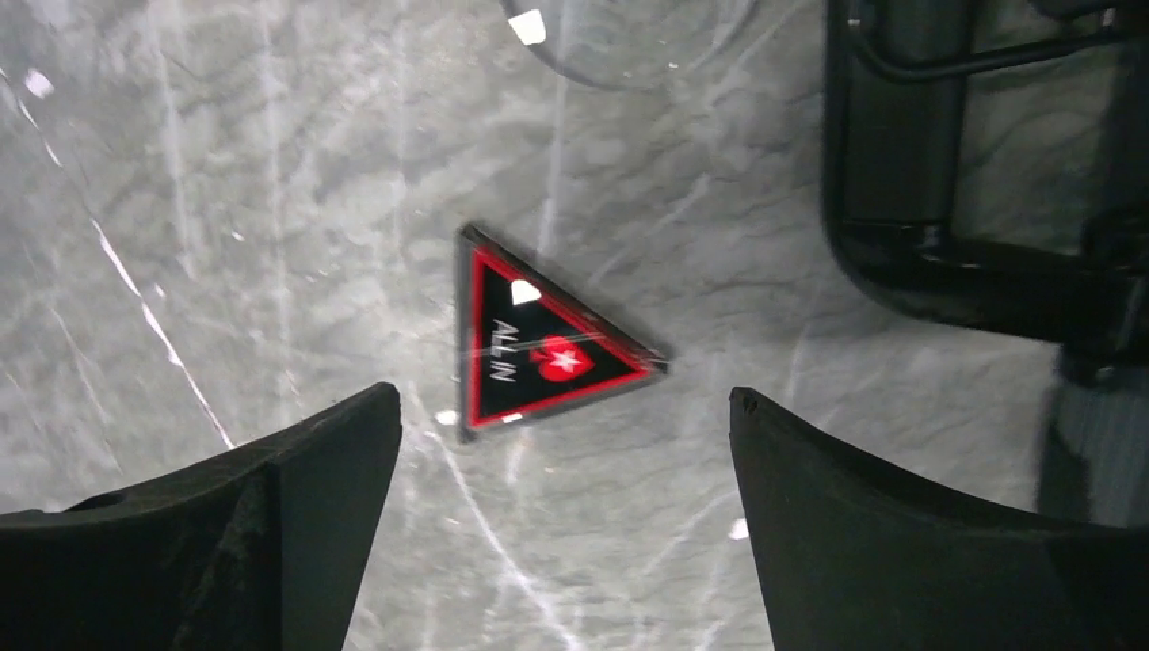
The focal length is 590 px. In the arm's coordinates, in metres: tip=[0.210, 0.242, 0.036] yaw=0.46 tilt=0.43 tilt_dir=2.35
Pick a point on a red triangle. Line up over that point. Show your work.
Red triangle: pixel (544, 360)
Where the gripper would land: (576, 354)
Error right in the image ≈ -0.009 m
Error up in the image ≈ -0.002 m
Image right, in the arm's axes = (cos(yaw), sin(yaw)) = (cos(0.46), sin(0.46)) = (0.896, 0.444)
Image up, in the arm's axes = (-sin(yaw), cos(yaw)) = (-0.444, 0.896)
Move = error right · image right + error up · image up = -0.009 · (0.896, 0.444) + (-0.002) · (-0.444, 0.896) = (-0.007, -0.006) m
Target = tip + move = (0.210, 0.242) + (-0.007, -0.006) = (0.203, 0.236) m
Distance to move = √((-0.007)² + (-0.006)²) = 0.009 m
Lined up before moving (within 0.02 m)? 0.009 < 0.02, so yes
